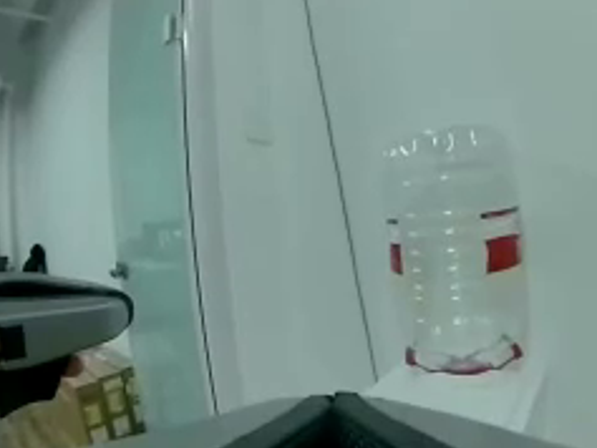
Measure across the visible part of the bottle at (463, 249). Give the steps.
Actual span ≈ 22.8 cm
Endpoints: (392, 256), (523, 245)
Span in pixels = √((523 - 392)² + (256 - 245)²) = 131 px
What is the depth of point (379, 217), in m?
0.95
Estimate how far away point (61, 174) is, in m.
2.46
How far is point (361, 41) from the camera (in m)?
0.95
